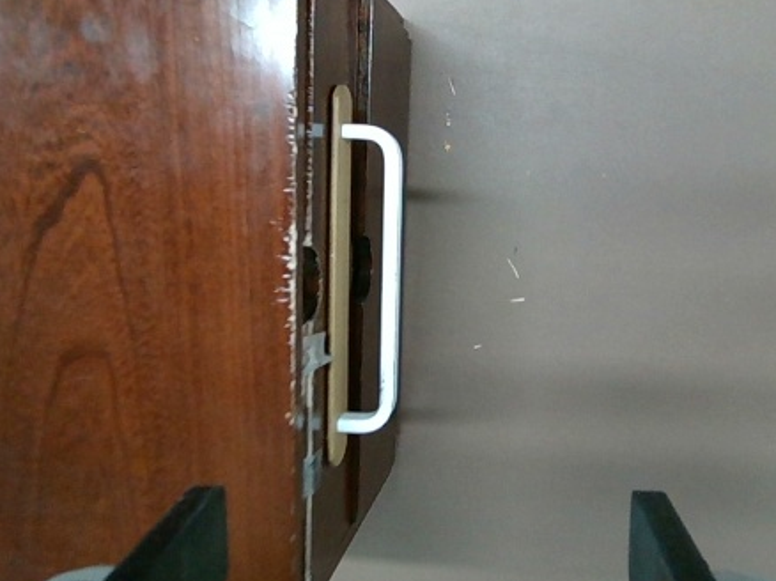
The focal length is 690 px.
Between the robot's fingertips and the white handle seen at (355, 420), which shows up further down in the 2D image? The robot's fingertips.
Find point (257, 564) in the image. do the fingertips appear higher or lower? Higher.
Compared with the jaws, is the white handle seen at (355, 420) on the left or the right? Left.
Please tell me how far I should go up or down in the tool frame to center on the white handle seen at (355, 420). Down 0.049 m.
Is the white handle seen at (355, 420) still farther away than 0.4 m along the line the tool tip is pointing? No.
